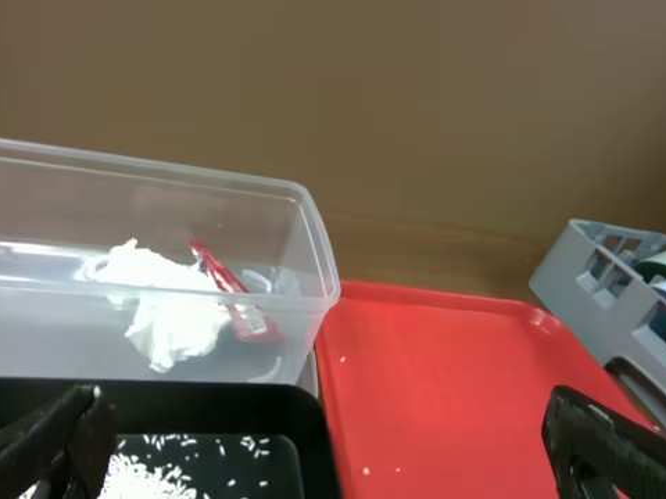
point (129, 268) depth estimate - 35.8 cm
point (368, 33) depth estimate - 54.7 cm
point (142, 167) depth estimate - 39.8 cm
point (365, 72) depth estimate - 57.0 cm
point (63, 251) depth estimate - 41.9 cm
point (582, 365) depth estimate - 47.0 cm
